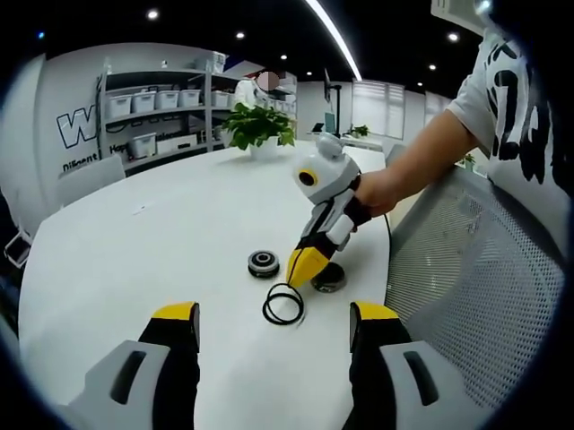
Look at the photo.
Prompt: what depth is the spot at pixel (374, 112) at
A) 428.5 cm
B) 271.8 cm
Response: A

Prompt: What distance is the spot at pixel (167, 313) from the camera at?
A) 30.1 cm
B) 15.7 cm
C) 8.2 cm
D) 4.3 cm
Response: C

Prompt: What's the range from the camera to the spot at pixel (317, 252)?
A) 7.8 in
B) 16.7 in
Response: A

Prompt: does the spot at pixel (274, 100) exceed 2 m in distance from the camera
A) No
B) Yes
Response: B

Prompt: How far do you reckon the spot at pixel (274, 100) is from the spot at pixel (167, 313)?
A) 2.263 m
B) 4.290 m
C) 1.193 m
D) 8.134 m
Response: B

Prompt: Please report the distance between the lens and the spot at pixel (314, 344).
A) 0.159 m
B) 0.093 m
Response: A

